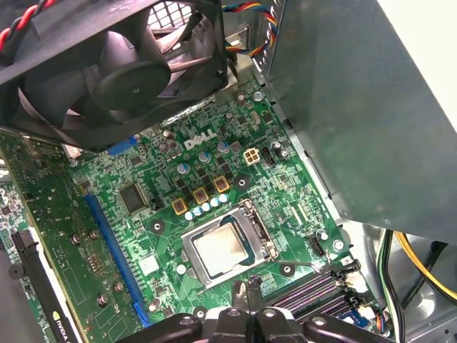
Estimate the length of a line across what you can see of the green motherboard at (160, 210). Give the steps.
Real size ≈ 18.2 cm
Edges: (42, 243), (306, 171)
Size in pixels = √((306 - 42)² + (243 - 171)²) = 274 px
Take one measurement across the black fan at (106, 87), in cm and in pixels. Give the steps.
Real size ≈ 9.6 cm
Edges: (22, 131), (221, 29)
Size in pixels = √((221 - 22)² + (131 - 29)²) = 224 px
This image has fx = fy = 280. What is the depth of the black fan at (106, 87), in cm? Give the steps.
Distance from the camera = focal length × real size / size in pixels = 280 × 9.6 / 224 = 12.0 cm
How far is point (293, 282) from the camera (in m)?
0.216
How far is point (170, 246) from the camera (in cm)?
22.2
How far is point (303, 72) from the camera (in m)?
0.160
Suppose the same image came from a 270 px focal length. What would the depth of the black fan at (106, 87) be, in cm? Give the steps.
Distance from the camera = focal length × real size / size in pixels = 270 × 9.6 / 224 = 11.6 cm
